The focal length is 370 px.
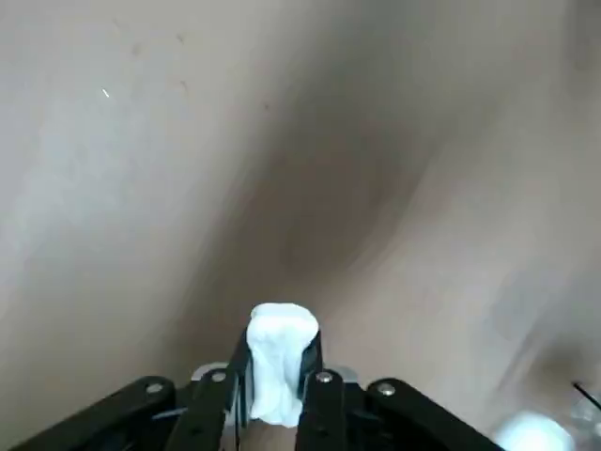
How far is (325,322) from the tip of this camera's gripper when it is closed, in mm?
265

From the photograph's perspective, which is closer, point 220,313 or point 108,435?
point 108,435

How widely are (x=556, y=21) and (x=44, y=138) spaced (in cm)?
51.3

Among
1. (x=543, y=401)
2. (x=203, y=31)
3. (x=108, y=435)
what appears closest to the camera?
(x=108, y=435)

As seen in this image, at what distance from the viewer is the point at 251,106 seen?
13.82 inches

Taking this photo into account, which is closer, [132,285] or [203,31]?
[203,31]

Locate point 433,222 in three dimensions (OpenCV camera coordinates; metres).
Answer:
(0.145, -0.009, 0.403)

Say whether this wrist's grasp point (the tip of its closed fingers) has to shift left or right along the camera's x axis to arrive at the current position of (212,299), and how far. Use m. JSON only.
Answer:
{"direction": "left", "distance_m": 0.087}

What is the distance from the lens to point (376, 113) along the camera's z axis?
365 mm

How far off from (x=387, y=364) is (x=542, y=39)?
390 millimetres

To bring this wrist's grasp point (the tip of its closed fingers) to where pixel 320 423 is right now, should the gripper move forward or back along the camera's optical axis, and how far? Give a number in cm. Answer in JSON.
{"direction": "back", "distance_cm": 7.6}

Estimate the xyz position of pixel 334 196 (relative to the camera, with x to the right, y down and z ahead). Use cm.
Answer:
(3.4, -3.5, 38.0)

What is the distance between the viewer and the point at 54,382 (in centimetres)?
38.4

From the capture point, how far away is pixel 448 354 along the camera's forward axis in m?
0.448

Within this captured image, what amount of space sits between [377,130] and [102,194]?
0.910 ft

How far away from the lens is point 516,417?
488 millimetres

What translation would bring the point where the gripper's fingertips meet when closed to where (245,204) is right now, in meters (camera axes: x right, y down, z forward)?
(-0.049, -0.077, 0.214)

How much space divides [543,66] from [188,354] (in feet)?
1.598

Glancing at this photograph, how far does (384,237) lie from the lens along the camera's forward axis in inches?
15.69

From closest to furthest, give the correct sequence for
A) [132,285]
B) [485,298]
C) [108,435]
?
[108,435]
[132,285]
[485,298]

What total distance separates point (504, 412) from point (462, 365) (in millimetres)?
106

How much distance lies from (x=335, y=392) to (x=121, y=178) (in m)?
0.322

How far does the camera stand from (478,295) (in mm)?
433

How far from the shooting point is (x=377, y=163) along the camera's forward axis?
0.378 meters

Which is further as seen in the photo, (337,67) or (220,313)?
(220,313)

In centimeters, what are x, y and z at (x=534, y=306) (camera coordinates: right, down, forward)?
(28.9, 9.4, 44.9)

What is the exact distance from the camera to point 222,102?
34.8 cm
